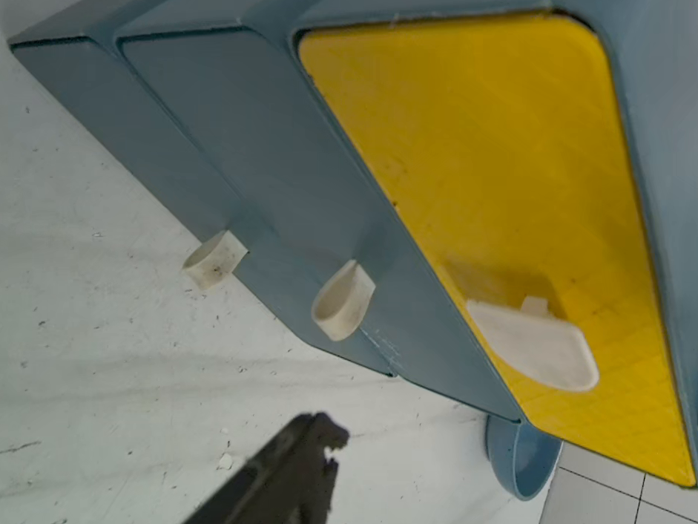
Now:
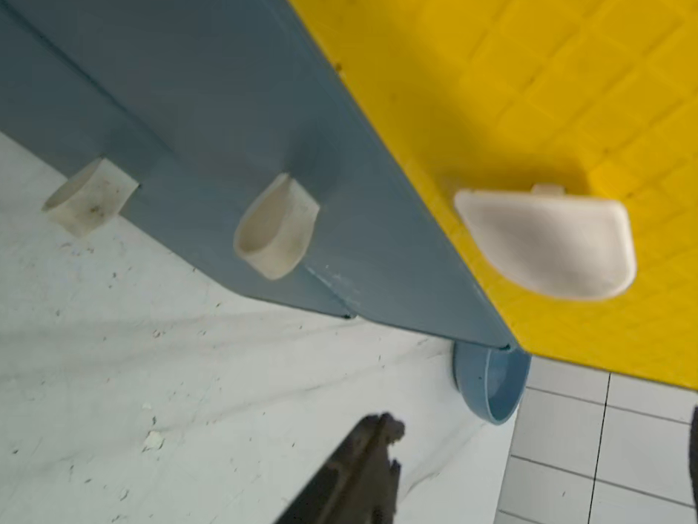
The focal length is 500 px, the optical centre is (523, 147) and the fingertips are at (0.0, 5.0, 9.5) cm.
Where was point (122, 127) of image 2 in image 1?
[243, 210]
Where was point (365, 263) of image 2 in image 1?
[406, 332]
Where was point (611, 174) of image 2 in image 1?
[577, 296]
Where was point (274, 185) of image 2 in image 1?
[345, 269]
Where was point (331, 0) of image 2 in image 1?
[392, 168]
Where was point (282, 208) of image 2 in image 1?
[349, 287]
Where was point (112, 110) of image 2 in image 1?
[238, 199]
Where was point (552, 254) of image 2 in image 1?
[536, 352]
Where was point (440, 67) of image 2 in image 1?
[458, 214]
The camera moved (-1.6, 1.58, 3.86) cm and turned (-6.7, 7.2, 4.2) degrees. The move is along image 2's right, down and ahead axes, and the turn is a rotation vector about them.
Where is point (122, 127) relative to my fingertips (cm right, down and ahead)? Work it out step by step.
Match in image 1: (243, 210)
Lens distortion: small, but non-square pixels can throw off triangulation
Estimated depth ≈ 13.4 cm
Right of the camera = (x − centre x) × depth ÷ focal length = (122 − 523) × 13.4 ÷ 500 = -10.7 cm
Down from the camera = (y − centre y) × depth ÷ focal length = (127 − 147) × 13.4 ÷ 500 = -0.5 cm
Offset = (right, down, depth) − fingertips = (-10.7, -0.5, 13.4) − (0.0, 5.0, 9.5) = (-10.7, -5.5, 3.9) cm
If I closed now, would that point be between the fingertips? no
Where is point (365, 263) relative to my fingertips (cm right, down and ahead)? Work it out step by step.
Match in image 1: (406, 332)
Lens distortion: small, but non-square pixels can throw off triangulation
Estimated depth ≈ 16.2 cm
Right of the camera ≈ -5.1 cm
Down from the camera ≈ 3.5 cm
Offset = (right, down, depth) − fingertips = (-5.1, 3.5, 16.2) − (0.0, 5.0, 9.5) = (-5.1, -1.5, 6.7) cm
If I closed now, would that point be between the fingertips? no
